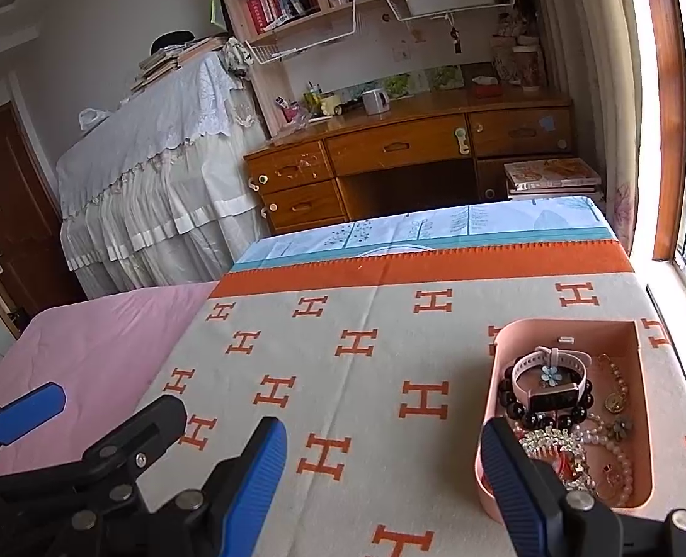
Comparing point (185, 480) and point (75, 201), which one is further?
point (75, 201)

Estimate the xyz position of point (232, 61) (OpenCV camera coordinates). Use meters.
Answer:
(-0.475, -0.910, 1.383)

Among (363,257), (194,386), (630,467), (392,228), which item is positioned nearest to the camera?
(630,467)

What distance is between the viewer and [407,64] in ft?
4.972

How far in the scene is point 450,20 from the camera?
3.632ft

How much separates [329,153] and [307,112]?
47.9cm

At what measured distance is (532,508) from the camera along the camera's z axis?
0.065 metres

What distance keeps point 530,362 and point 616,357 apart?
90 millimetres

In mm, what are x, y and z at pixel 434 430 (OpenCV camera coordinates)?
(79, 132, 311)

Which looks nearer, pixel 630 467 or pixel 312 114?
pixel 630 467

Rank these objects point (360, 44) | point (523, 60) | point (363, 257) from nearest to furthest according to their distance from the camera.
point (363, 257) → point (523, 60) → point (360, 44)

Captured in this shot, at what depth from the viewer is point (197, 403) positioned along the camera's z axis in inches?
17.49

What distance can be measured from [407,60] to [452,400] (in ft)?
5.290

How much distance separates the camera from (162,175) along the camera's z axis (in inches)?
59.73

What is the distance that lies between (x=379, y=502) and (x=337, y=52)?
1.787m

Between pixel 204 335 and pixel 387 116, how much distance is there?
0.983 meters

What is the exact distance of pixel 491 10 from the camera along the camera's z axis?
1.233 meters

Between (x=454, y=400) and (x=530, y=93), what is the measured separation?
1.199 meters

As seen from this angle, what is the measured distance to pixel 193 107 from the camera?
1431 millimetres

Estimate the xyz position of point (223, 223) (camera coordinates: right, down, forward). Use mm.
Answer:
(-487, -232, 1515)

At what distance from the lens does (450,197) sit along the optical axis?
4.697 feet

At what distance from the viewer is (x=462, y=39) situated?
136.3cm

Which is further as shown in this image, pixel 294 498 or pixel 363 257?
pixel 363 257
